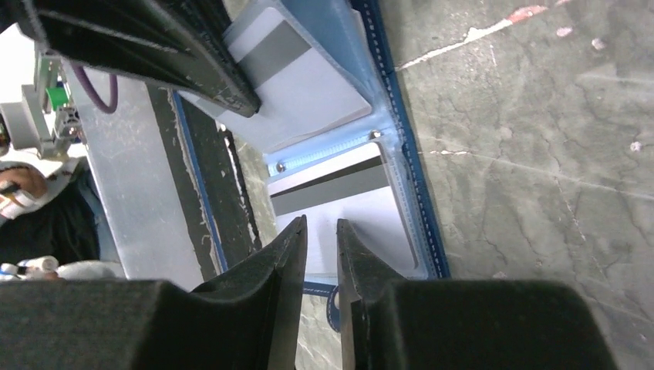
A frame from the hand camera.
For point <496, 115> and point <200, 261>, which is farther from the camera? In terms of distance to the camera, between point <496, 115> and point <200, 261> the larger belongs to point <200, 261>.
Say the depth of point <249, 233>. I need it in millimetres. The camera is separated from point <249, 233> by 249 mm.
What's the distance to point <380, 144> from the camera position? I need it in millimetres. The z-distance from the camera to point <380, 144> is 135 mm.
